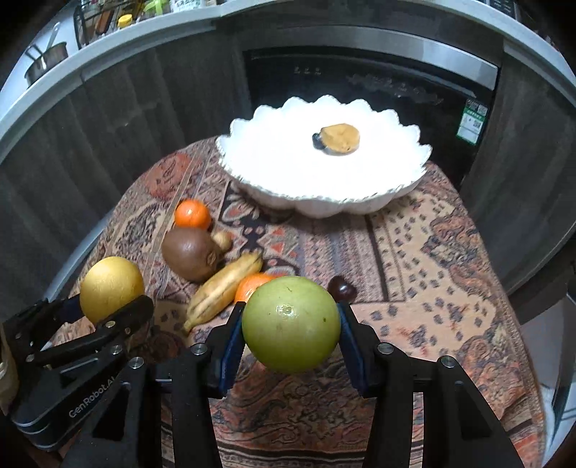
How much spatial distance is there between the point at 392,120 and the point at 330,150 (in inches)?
4.69

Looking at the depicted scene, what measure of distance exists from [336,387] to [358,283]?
9.9 centimetres

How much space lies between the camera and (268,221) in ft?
0.869

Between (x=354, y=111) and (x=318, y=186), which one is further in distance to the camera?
(x=354, y=111)

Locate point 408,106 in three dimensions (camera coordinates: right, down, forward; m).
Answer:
(0.227, -0.274, 0.324)

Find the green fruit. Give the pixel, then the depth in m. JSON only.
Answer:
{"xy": [291, 324], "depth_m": 0.084}

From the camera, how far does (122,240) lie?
0.887 feet

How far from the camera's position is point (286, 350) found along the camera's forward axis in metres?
0.082

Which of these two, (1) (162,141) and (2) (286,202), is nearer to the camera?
(2) (286,202)

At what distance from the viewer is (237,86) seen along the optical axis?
0.513 meters

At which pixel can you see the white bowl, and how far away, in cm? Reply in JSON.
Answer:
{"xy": [403, 191], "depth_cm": 20.6}

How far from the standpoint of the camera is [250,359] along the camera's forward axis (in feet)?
0.567

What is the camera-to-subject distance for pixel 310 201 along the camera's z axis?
18.5cm

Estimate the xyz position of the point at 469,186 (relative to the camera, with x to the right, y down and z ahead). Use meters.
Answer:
(0.381, -0.131, 0.346)

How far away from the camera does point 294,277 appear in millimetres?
102

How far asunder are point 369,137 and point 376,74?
157 mm

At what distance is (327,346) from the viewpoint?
0.286 ft

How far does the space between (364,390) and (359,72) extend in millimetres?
491

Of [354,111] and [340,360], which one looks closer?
[340,360]
